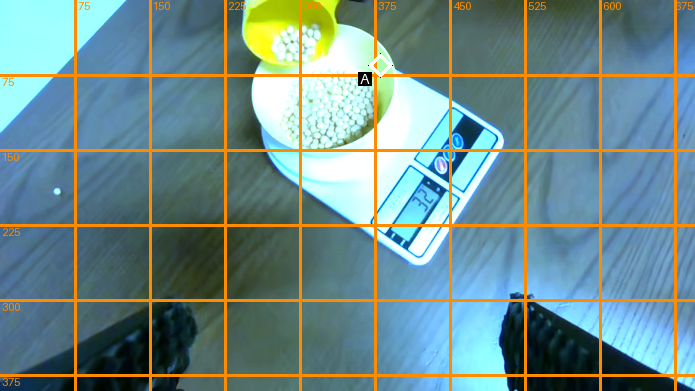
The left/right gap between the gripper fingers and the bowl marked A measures 0.026 metres right.
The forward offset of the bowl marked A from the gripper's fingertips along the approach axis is 0.251 metres.
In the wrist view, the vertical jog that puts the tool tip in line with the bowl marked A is 0.039 metres up.
